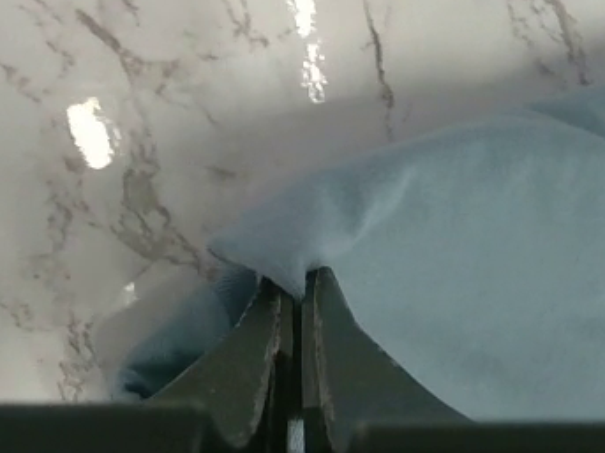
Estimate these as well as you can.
depth to the surface at x=210, y=67 (mm) = 155
distance the surface at x=286, y=177 to the surface at x=53, y=397 (mm) = 75
depth reading for the surface at x=399, y=16 (mm) = 181
